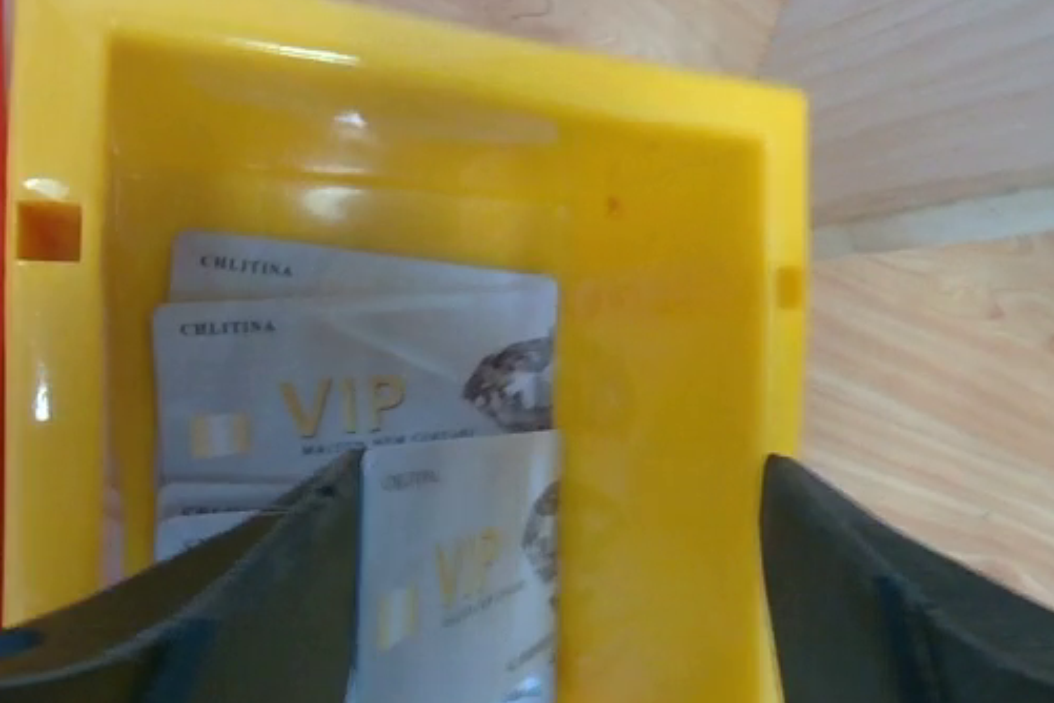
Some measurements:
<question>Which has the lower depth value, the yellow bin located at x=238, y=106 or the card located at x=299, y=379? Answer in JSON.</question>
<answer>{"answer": "yellow bin"}</answer>
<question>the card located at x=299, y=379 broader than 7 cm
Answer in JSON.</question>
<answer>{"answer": false}</answer>
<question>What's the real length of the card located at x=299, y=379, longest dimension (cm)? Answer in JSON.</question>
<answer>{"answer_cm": 8.5}</answer>
